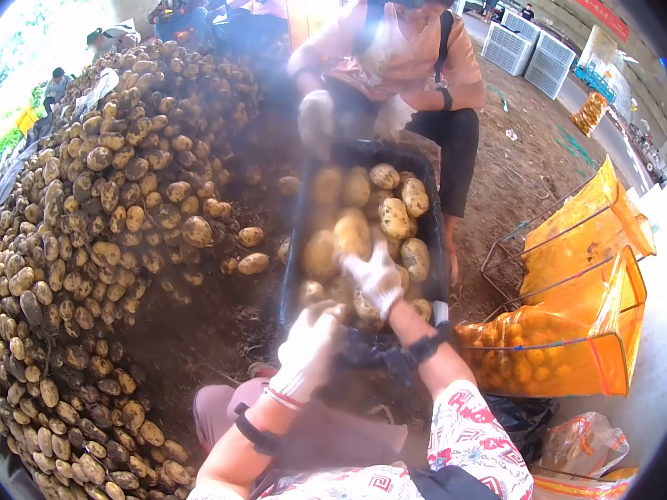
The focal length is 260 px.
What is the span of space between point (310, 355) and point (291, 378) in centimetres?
3.9

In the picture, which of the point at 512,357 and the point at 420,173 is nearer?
the point at 512,357

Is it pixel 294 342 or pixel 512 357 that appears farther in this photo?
pixel 512 357

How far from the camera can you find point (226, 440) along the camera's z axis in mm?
246

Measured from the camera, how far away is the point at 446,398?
28.9 cm

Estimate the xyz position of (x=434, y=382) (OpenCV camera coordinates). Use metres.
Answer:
(0.158, 0.202, 0.337)

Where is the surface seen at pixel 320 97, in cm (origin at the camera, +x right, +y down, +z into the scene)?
(-2.4, -33.2, 48.7)

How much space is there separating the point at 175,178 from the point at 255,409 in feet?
2.499

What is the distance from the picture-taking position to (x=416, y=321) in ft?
1.269

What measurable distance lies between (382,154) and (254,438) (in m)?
0.703

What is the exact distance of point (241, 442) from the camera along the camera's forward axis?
0.243 meters

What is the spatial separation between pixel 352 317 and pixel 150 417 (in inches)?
29.46

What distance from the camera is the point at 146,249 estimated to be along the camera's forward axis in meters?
0.672

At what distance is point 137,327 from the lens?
65.1cm

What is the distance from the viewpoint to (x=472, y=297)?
0.839 meters

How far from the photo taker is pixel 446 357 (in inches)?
13.67

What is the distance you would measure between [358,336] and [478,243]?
0.631 m

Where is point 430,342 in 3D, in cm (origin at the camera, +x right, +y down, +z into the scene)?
(15.4, 14.3, 36.4)

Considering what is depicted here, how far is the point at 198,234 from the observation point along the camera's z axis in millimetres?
678

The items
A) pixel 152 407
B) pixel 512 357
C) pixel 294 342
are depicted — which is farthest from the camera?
pixel 152 407

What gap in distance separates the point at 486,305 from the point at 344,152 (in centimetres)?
76.6

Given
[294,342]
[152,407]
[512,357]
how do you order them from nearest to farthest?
[294,342]
[512,357]
[152,407]
